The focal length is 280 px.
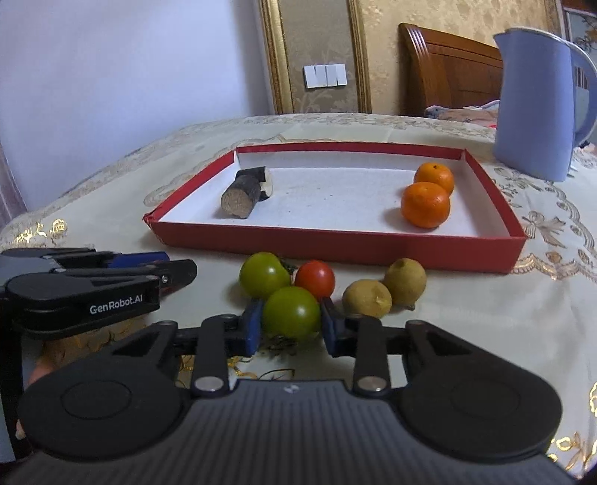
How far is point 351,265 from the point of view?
199mm

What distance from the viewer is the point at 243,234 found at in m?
0.208

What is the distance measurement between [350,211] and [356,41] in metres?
1.001

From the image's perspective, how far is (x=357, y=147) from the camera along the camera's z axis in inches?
12.93

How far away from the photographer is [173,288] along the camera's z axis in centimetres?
20.1

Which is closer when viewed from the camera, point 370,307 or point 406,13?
point 370,307

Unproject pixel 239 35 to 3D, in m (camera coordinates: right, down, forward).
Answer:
(-0.196, -0.767, 0.842)

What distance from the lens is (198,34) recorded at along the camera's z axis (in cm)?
79.5

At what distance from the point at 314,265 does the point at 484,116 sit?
4.078 ft

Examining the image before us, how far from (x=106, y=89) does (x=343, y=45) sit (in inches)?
36.66

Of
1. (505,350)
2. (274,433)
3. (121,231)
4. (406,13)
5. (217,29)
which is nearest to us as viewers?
(274,433)

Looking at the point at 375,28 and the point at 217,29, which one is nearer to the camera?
the point at 217,29

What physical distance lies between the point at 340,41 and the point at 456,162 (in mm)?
890

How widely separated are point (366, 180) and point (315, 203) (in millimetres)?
75

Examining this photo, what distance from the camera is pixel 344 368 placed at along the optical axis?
0.134 metres

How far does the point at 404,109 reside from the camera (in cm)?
114.1

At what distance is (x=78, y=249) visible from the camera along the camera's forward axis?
17.7 cm

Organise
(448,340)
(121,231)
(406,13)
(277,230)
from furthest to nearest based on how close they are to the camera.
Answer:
1. (406,13)
2. (121,231)
3. (277,230)
4. (448,340)

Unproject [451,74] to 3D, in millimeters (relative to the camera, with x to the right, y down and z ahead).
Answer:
(772, -780, 1004)

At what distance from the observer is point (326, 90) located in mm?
975

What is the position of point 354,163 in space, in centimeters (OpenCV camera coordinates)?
(8.0, -9.4, 33.8)

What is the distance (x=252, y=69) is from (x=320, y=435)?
1.134 m
